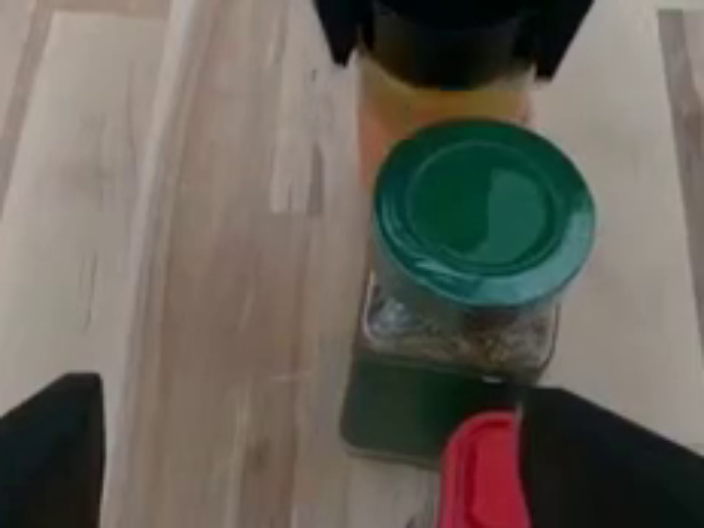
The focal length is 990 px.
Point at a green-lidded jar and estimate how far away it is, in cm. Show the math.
Pixel: (480, 216)
Edge pixels: (372, 279), (555, 305)
Size in pixels = √((555 - 372)² + (305 - 279)²) = 185 px
Actual size ≈ 3.6 cm
Depth = focal length · actual size / size in pixels = 990 · 3.6 / 185 = 19.3 cm
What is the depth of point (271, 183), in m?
0.33
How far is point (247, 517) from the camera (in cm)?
27.7
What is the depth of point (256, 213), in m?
0.33
